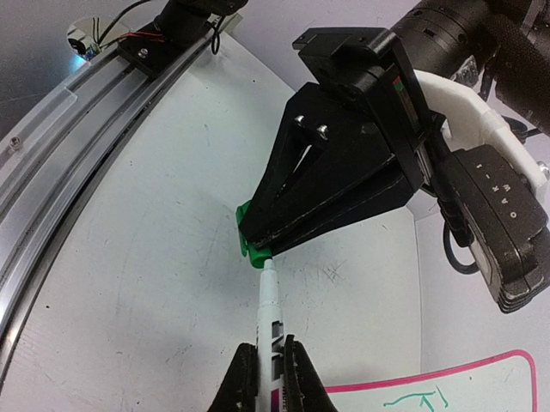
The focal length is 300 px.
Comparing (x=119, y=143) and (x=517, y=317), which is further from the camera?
(x=517, y=317)

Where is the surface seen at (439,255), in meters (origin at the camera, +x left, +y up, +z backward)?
(-0.469, -0.131, -0.716)

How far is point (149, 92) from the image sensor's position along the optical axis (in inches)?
12.68

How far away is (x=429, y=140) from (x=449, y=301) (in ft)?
2.226

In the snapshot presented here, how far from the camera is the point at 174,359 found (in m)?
0.242

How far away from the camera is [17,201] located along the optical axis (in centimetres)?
18.6

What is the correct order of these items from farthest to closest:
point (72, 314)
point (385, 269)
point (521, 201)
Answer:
point (385, 269), point (72, 314), point (521, 201)

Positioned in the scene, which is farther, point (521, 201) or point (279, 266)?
point (279, 266)

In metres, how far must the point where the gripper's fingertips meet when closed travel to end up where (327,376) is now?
0.328

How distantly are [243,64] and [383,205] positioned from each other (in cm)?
45.8

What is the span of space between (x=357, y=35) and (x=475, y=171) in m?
0.067

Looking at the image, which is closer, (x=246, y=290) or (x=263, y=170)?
(x=246, y=290)

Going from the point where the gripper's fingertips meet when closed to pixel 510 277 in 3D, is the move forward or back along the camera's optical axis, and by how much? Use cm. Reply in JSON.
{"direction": "back", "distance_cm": 3.6}

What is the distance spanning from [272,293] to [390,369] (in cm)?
49.2

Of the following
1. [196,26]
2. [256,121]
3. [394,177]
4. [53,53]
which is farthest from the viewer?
[256,121]

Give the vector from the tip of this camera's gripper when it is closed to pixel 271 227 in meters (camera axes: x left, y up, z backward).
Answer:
(0.001, 0.042, -0.042)

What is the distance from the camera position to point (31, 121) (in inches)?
8.25

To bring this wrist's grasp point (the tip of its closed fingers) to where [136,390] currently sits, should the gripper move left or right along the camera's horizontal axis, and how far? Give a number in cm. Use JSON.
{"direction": "left", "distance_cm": 11.7}

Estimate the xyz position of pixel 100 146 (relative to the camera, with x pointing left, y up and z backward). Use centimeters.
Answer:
(16.7, 6.1, -25.8)

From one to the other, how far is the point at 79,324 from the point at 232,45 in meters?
0.511

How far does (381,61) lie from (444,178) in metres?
0.047

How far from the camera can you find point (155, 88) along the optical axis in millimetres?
330

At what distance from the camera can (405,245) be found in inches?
26.94

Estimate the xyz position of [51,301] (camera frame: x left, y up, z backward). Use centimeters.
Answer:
(17.6, -7.7, -18.9)

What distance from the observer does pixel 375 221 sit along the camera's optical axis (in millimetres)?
610

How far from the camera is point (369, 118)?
10.7cm

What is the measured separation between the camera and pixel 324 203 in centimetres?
12.6
